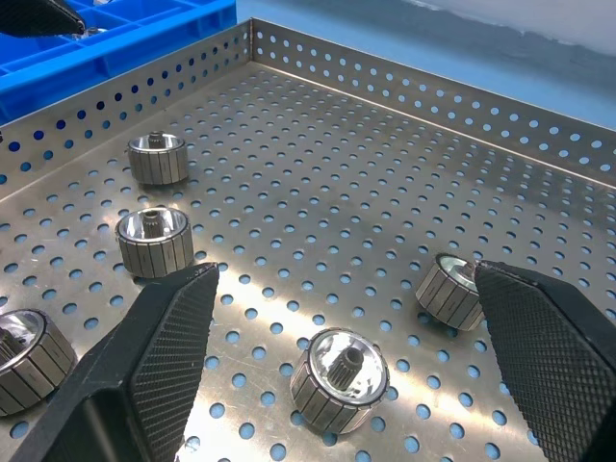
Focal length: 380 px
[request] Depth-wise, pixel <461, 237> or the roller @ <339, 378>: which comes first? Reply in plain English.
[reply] The nearer to the camera, of pixel <461, 237> and the roller @ <339, 378>, is the roller @ <339, 378>.
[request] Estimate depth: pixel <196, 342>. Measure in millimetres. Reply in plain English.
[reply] From the viewpoint of this photo, pixel <196, 342> is 84 mm away.
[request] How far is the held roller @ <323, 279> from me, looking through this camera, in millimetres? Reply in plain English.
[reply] I don't see the held roller anywhere in the frame.
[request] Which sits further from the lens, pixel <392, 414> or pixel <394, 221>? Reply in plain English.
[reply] As for pixel <394, 221> and pixel <392, 414>, the farther away is pixel <394, 221>.
